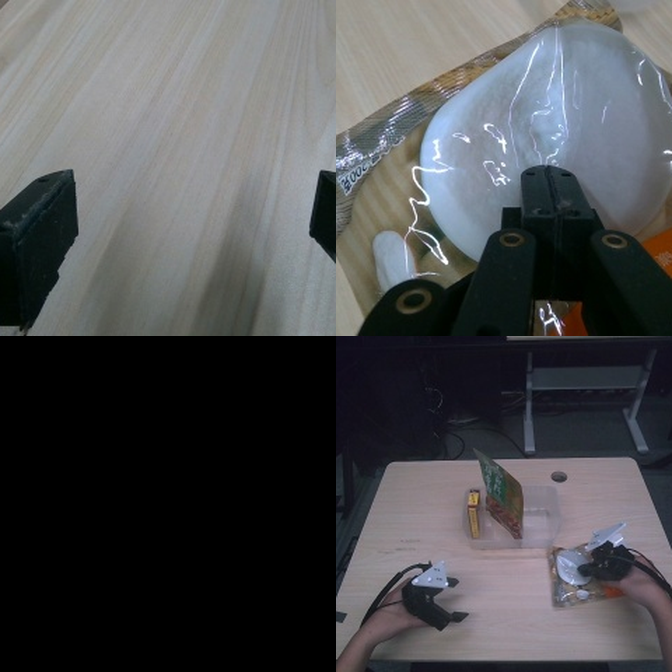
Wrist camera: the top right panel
Question: From this vantage point, how far off is the spot at column 415, row 213? In inches, please. Round it. Reply in plain English.
Answer: Somewhere near 4 inches.

Question: In three-dimensional space, how far apart are the spot at column 475, row 128 and the spot at column 535, row 119? In inches, please. Round it. Reply in plain English.
Answer: My estimate is 1 inch.

Question: what's the real distance the spot at column 519, row 171 to the spot at column 412, row 128
In inches, please. Round it. Reply in plain English.
Answer: Straight line: 2 inches.

Question: distance from camera to the spot at column 412, row 128? In inches, please. Round it. Reply in plain English.
Answer: Maybe 5 inches.

Question: Less than 2.2 inches between the lens and the spot at column 647, row 230? Write 1 for yes and 0 for no.
Answer: 0

Question: How far does the spot at column 415, row 213 sit from the spot at column 647, row 230? In inches, please. Round it. Reply in plain English.
Answer: approx 3 inches

